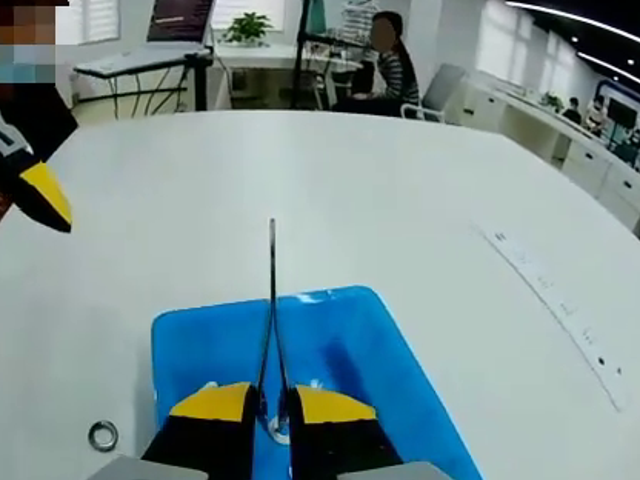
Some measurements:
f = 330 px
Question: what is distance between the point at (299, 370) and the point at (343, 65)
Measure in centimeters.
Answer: 221.3 centimeters

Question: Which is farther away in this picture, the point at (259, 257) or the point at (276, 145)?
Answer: The point at (276, 145)

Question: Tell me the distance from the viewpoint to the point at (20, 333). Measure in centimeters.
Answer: 15.3 centimeters

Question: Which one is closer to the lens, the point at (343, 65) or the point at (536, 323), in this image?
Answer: The point at (536, 323)

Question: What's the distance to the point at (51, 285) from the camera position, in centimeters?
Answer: 19.6 centimeters

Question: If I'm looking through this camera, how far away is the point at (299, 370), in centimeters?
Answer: 18.8 centimeters

